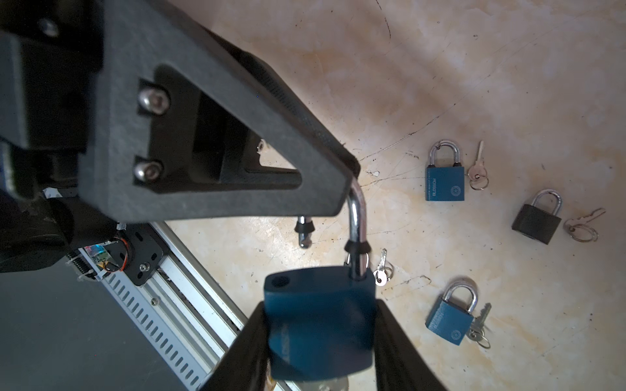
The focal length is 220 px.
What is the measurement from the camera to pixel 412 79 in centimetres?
24.9

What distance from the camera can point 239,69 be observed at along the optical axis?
0.07 meters

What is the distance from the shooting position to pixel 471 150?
0.24 metres

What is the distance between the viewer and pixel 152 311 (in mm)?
315

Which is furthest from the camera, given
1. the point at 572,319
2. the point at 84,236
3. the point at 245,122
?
the point at 84,236

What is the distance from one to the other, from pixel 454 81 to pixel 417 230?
0.16m

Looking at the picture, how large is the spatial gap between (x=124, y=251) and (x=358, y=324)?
0.37m

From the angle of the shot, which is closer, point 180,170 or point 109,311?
point 180,170

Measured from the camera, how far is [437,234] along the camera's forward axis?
0.816 feet

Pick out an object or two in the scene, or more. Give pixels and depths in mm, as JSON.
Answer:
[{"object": "open shackle", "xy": [357, 217], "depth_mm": 87}, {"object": "table", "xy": [474, 85], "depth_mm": 238}]

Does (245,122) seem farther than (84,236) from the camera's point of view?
No

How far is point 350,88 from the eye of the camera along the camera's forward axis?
10.29 inches

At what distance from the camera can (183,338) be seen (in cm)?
30.8

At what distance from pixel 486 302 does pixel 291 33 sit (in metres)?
0.37

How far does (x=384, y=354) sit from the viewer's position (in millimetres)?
67

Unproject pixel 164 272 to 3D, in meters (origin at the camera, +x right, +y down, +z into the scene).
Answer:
(-0.222, 0.111, 0.318)

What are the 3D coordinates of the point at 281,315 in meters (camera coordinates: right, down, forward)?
(-0.013, 0.044, 0.082)

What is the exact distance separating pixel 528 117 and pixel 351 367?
11.35 inches
